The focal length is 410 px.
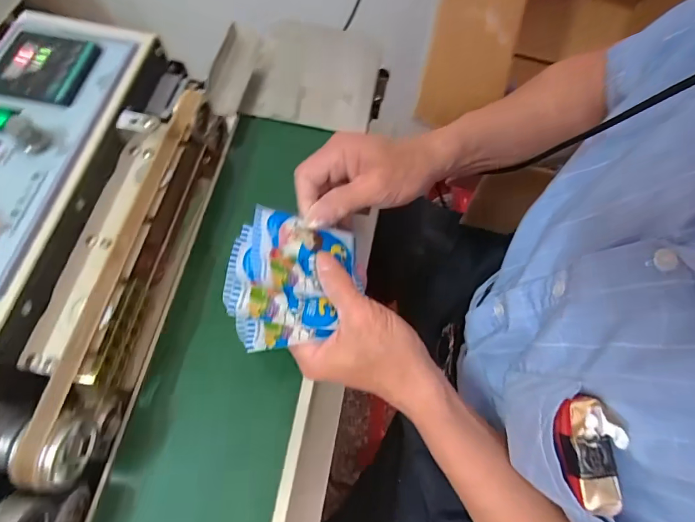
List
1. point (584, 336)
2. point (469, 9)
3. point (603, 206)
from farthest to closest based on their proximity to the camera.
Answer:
point (469, 9)
point (603, 206)
point (584, 336)

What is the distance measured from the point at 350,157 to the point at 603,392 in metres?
0.234

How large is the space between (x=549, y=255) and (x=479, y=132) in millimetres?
134

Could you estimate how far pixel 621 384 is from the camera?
20.7 cm

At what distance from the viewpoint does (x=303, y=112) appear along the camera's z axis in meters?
0.539

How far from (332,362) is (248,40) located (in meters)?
0.425

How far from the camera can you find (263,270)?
0.298 m

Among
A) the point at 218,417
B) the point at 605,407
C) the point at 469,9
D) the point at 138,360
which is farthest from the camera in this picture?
the point at 218,417

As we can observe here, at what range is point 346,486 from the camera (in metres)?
1.088

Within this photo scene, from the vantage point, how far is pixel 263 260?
0.302 m

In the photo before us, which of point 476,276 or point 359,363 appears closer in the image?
point 359,363

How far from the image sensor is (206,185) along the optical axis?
47.0 cm

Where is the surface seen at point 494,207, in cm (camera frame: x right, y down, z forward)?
(21.2, -7.6, 58.9)

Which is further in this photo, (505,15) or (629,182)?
(505,15)

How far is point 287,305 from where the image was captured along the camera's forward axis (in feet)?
0.972

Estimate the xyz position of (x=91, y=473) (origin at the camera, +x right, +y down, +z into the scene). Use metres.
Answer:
(-0.206, 0.171, 0.331)

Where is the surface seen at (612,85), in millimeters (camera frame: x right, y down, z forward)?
(234, -155, 363)

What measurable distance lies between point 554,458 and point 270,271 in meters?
0.212

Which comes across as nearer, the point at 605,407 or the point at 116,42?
the point at 605,407

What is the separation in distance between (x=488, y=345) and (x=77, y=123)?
398 millimetres

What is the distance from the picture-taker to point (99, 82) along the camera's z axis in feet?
1.186

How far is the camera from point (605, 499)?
0.214m

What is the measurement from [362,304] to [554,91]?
0.922 feet
